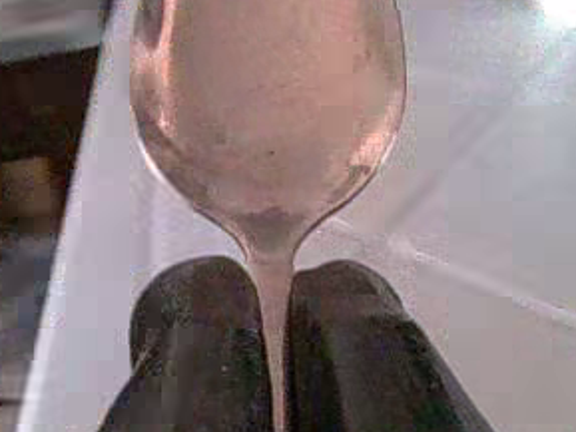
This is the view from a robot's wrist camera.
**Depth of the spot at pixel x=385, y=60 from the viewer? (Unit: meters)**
0.123 meters

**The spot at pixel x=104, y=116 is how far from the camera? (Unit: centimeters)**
34.6 centimeters

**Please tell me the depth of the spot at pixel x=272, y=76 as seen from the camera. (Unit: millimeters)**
119 millimeters

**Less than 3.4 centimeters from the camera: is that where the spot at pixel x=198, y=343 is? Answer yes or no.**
No

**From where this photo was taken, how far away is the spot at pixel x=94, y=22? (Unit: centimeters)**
47.4 centimeters

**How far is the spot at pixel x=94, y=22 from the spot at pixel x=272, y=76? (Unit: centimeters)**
38.4 centimeters

